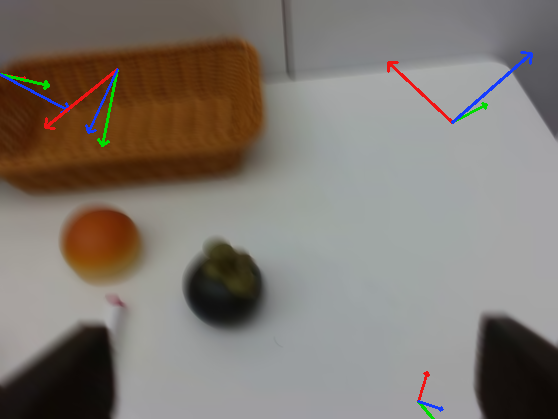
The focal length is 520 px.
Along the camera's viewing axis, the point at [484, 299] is 443 mm out.
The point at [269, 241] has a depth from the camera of 509 mm.
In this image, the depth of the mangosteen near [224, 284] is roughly 408 mm.
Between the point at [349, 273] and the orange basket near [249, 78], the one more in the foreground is the point at [349, 273].
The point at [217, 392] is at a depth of 403 mm.
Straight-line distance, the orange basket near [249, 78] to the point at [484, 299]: 344 mm.
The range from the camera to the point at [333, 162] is 586 mm.
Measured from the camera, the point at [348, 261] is 483 mm away.
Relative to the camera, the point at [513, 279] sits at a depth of 456 mm.
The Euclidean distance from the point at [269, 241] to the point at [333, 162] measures 135 mm.
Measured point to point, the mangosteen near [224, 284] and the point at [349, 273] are 124 mm apart.
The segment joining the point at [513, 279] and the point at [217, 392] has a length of 266 mm.
